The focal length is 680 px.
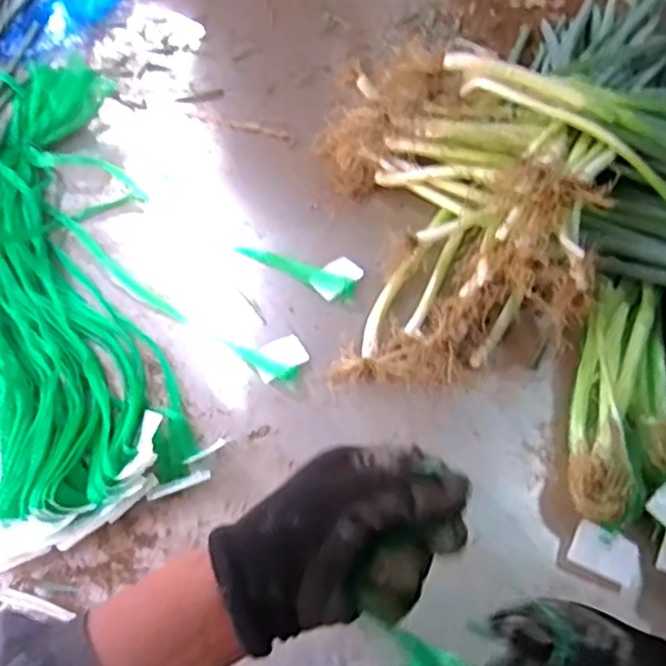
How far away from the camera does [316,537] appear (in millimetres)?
327

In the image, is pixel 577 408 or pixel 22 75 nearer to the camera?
pixel 577 408

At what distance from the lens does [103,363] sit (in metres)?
0.756

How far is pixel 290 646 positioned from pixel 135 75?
2.751ft

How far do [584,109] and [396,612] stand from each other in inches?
23.69

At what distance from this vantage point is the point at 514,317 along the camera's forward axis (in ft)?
2.621

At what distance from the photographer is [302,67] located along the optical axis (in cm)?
103.6

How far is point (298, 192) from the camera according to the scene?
0.904 meters

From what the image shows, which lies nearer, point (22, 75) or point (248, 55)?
point (22, 75)

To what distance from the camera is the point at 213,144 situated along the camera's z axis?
953mm

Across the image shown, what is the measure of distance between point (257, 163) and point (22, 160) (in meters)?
0.320

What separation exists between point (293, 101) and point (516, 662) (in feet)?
2.689

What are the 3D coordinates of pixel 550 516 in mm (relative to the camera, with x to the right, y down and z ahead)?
(213, 179, 685)

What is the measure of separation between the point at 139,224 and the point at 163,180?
8.0cm

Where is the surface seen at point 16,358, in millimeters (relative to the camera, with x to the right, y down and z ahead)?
(-354, 29, 740)

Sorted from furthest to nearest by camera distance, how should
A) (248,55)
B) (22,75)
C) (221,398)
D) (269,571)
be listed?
(248,55) → (22,75) → (221,398) → (269,571)

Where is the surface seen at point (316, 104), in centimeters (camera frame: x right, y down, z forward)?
(-2.5, -33.8, 98.6)

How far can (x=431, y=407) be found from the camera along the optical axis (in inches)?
28.99

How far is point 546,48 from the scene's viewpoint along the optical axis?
1.012m

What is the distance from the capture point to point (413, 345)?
29.63 inches

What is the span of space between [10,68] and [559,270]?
81.2 cm

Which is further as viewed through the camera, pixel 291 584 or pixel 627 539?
pixel 627 539

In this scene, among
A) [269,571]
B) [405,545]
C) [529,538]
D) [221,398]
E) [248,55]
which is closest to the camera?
[269,571]
